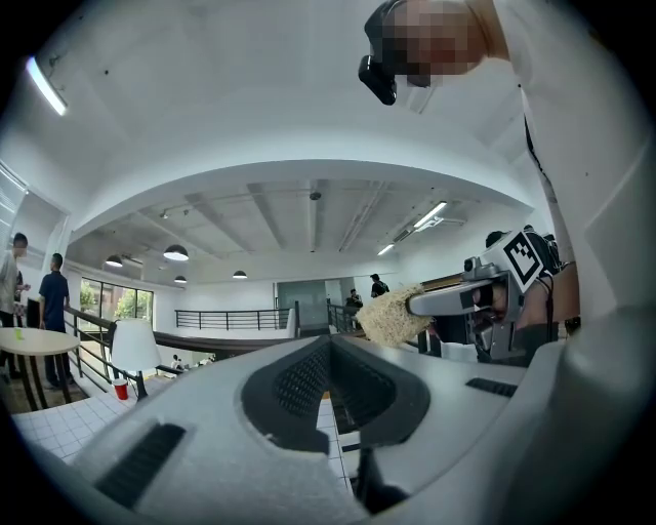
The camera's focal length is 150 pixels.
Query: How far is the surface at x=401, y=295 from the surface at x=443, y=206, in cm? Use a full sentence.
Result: The distance of the surface at x=401, y=295 from the surface at x=443, y=206 is about 398.7 cm.
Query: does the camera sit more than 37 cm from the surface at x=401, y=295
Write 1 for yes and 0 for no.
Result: 0
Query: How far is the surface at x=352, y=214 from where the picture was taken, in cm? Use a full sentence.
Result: The camera sees the surface at x=352, y=214 at a depth of 451.1 cm.
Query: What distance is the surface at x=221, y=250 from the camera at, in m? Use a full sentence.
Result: In camera coordinates, the surface at x=221, y=250 has a depth of 5.682 m.
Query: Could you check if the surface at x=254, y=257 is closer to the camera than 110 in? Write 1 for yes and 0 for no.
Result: 0
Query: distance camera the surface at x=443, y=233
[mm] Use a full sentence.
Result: Seen from the camera, the surface at x=443, y=233 lies at a depth of 4510 mm.
